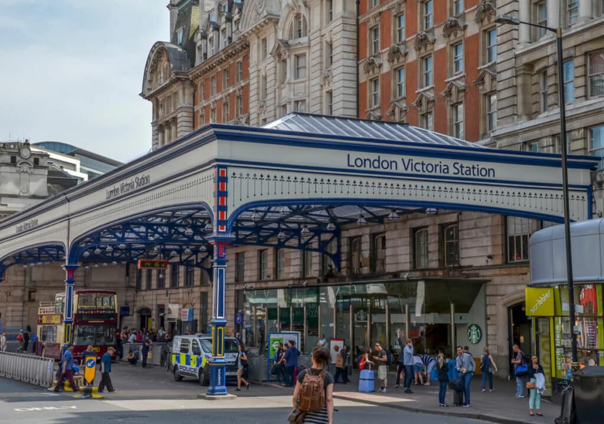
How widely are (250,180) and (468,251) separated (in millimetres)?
13415

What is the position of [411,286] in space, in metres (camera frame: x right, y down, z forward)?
(4.51, 3.09, 37.00)

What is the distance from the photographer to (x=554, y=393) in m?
26.8

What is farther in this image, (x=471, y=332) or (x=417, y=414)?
(x=471, y=332)

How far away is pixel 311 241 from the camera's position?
49656mm

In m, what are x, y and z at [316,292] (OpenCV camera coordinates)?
(0.70, 3.86, 43.19)

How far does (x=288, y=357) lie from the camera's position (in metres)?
32.8

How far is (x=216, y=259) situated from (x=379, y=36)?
23.1 m

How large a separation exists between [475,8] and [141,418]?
83.1ft

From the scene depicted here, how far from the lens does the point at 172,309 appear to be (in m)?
72.0

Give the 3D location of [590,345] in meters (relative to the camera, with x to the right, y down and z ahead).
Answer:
(8.07, 3.75, 25.14)

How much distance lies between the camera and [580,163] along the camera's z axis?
33.2 m

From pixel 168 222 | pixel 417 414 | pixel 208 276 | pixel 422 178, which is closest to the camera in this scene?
pixel 417 414

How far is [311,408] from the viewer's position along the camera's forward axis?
11.8m

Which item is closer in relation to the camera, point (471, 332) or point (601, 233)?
point (601, 233)

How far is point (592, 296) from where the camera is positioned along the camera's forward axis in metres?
25.1

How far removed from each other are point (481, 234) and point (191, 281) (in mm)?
36191

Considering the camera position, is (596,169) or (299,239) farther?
(299,239)

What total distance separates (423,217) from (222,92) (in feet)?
96.7

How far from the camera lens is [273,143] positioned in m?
29.1

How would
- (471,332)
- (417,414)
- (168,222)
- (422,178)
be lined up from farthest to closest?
(168,222) > (471,332) > (422,178) > (417,414)

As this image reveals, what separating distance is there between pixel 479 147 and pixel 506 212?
2.57 m

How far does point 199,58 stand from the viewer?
73750mm
